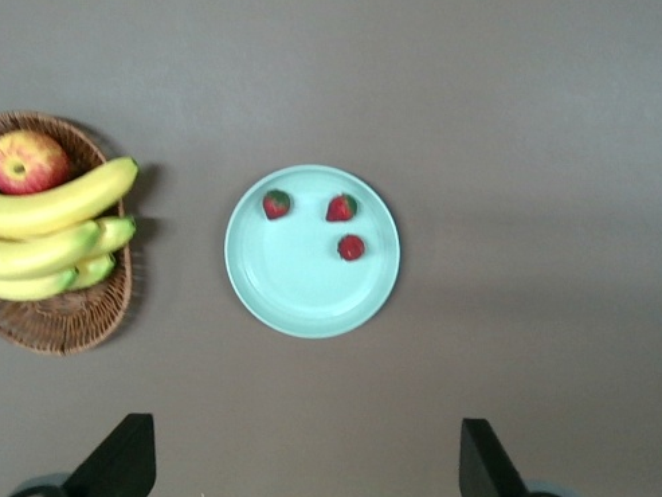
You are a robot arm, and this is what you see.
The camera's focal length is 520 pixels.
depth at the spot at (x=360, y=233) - 60 centimeters.
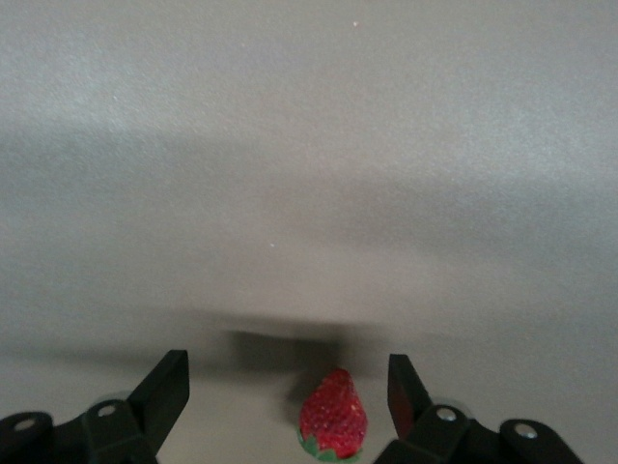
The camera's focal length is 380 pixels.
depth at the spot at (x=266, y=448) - 18 centimeters.
